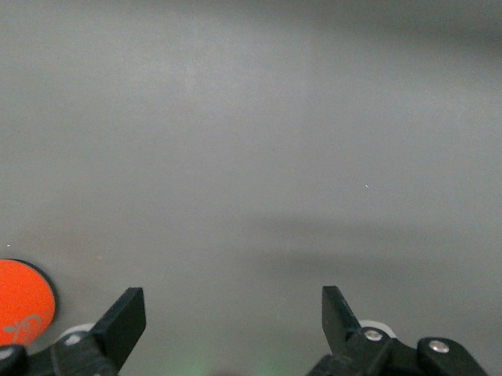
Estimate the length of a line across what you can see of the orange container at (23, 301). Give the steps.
True span ~ 14.6 cm
Edges: (27, 265), (27, 345)
Apparent span = 345 - 265 = 80 px
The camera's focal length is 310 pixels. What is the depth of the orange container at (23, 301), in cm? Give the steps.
Distance = focal length * true span / apparent span = 310 * 14.6 / 80 = 56.6 cm
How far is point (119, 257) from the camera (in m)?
0.620
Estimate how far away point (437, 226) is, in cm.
60.1
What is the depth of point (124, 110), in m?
0.567
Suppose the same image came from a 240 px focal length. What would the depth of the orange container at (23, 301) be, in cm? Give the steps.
Distance = focal length * true span / apparent span = 240 * 14.6 / 80 = 43.8 cm
